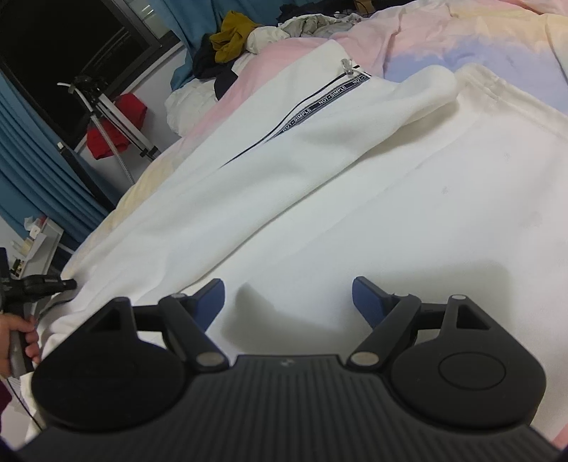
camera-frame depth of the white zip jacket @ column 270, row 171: 22.8 centimetres.
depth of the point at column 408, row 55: 30.9 centimetres.
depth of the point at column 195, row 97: 97.3 centimetres.
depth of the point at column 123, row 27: 105.6 centimetres.
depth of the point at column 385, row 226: 17.7 centimetres.
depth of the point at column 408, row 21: 35.7 centimetres.
